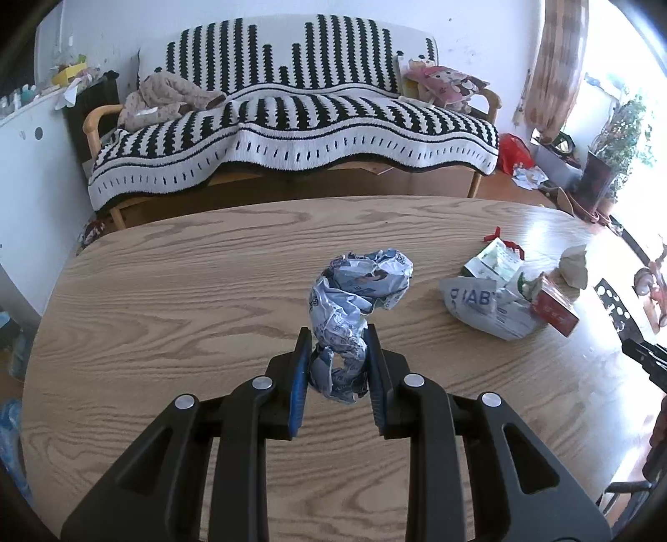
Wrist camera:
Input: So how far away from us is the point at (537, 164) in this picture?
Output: 182.5 cm
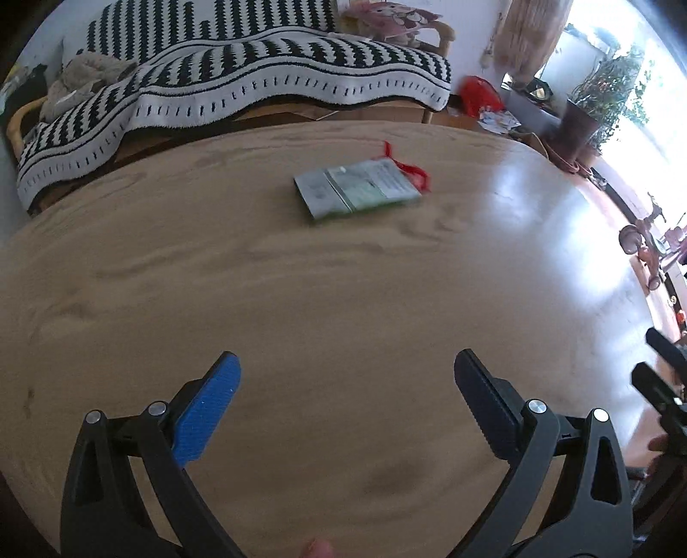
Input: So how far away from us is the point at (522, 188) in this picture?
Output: 30.3 cm
